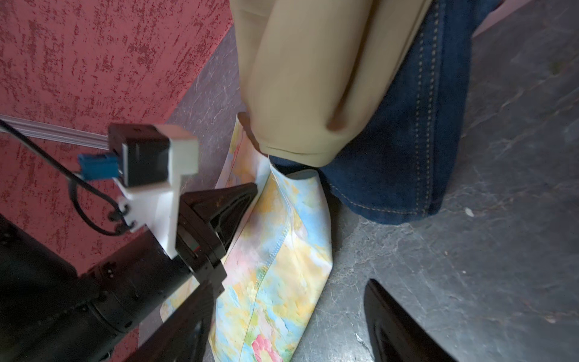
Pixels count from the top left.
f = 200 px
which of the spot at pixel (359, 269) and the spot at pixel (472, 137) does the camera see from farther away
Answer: the spot at pixel (359, 269)
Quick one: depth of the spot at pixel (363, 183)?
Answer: 0.138m
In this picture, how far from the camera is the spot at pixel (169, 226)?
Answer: 0.150m
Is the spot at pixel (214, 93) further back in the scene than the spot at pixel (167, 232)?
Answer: yep
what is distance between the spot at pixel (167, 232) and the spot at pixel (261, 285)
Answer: 0.148m
